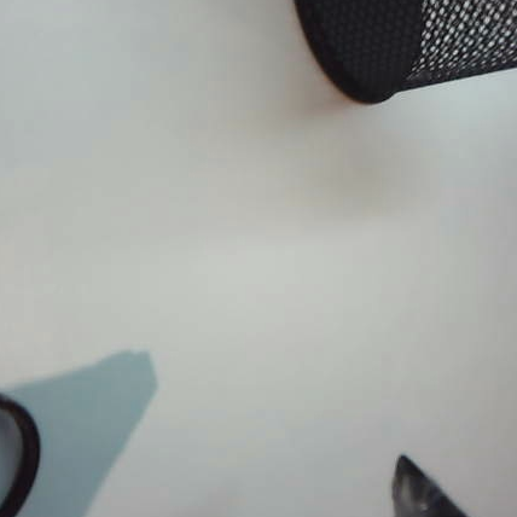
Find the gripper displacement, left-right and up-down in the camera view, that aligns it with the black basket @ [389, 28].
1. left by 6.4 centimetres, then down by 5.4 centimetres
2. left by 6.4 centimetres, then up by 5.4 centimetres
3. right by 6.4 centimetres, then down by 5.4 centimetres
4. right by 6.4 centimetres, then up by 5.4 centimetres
4
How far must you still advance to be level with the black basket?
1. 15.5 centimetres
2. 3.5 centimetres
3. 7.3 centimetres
1
